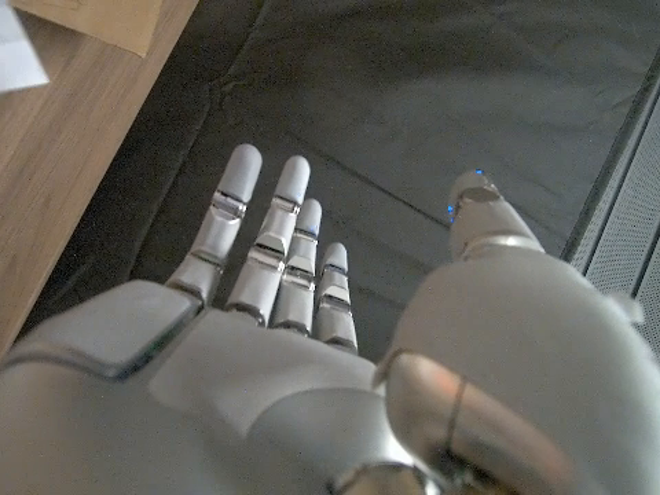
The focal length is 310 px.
depth to the spot at pixel (x=382, y=106) - 57.3 cm
distance from camera to the spot at pixel (x=435, y=112) - 59.7 cm
depth to the spot at pixel (x=19, y=294) - 38.2 cm
depth reading for the spot at pixel (x=43, y=127) - 30.5 cm
the spot at pixel (x=131, y=142) range from camera - 47.7 cm
lens-to-spot at pixel (x=117, y=105) distance - 40.4 cm
the spot at pixel (x=99, y=227) depth from viewpoint - 45.9 cm
